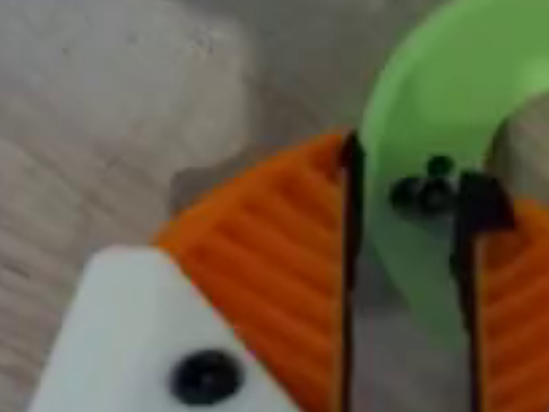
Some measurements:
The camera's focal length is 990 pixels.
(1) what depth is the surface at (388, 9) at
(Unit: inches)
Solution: 8.5 inches
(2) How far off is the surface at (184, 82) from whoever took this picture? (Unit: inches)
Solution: 8.6 inches
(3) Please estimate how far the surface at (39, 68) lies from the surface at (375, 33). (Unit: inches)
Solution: 2.9 inches
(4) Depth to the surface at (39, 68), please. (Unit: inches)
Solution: 8.6 inches
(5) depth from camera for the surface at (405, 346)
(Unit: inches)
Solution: 9.1 inches
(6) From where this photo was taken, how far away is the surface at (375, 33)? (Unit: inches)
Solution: 8.6 inches
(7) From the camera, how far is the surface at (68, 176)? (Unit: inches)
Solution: 8.8 inches
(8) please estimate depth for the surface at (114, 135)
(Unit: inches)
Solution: 8.7 inches
